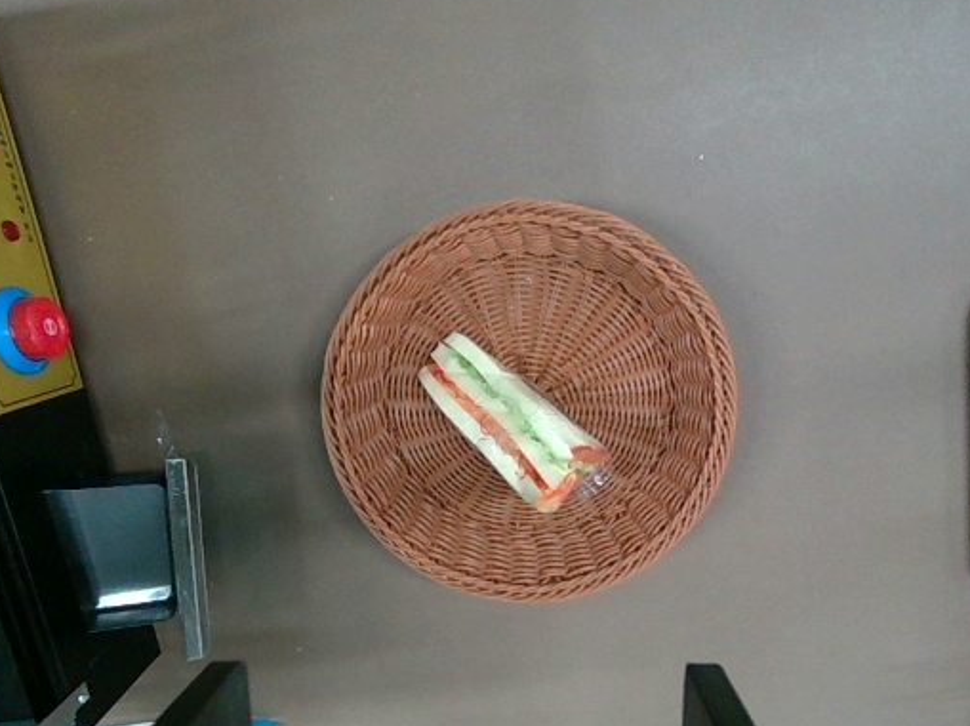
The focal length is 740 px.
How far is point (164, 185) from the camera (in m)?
0.532
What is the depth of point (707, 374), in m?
0.516
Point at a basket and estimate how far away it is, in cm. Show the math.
Position in the image: (675, 486)
Edges: (321, 401), (736, 401)
Apparent span = 736 - 321 = 415 px
Physical span ≈ 29.1 cm
Depth = focal length × physical span / apparent span = 740 × 29.1 / 415 = 51.9 cm
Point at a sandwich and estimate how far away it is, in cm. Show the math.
Position in the image: (513, 423)
Edges: (486, 456), (536, 393)
Apparent span = √((536 - 486)² + (456 - 393)²) = 80 px
Physical span ≈ 5.3 cm
Depth = focal length × physical span / apparent span = 740 × 5.3 / 80 = 49.0 cm
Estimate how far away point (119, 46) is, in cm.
50.6
